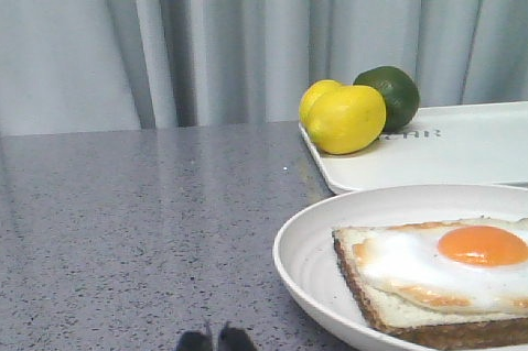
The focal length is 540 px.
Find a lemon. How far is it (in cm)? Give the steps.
Pixel: (345, 120)
Edges: (306, 119), (385, 119)
Size in the image = 385 - 306 = 79 px
Actual size ≈ 7.2 cm
Depth = focal length × actual size / size in the image = 540 × 7.2 / 79 = 49.2 cm
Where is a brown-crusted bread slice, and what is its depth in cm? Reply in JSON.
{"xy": [394, 316], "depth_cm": 23.8}
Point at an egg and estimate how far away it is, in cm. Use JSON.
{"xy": [460, 269], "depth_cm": 25.8}
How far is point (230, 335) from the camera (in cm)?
11.3
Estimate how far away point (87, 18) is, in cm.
64.5
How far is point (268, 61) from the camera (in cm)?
68.0
